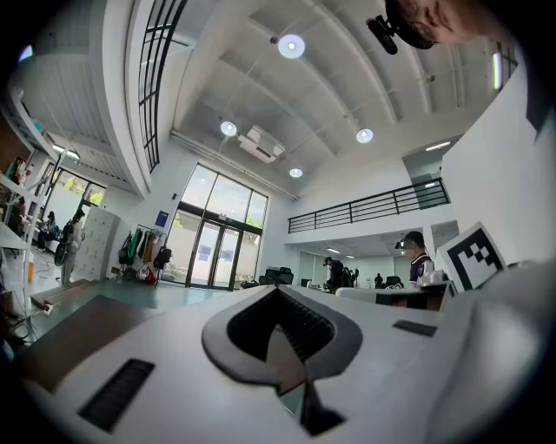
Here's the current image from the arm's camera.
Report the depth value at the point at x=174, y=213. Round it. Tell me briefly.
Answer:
3.5 meters, roughly.
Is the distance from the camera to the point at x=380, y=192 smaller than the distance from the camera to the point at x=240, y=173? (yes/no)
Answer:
Yes.
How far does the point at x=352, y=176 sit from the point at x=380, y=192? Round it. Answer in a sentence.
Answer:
It's about 1.4 meters.
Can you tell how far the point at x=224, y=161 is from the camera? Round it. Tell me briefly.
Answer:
Depth: 4.7 meters.
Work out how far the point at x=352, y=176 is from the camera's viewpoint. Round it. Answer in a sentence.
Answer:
It's about 4.7 meters away.
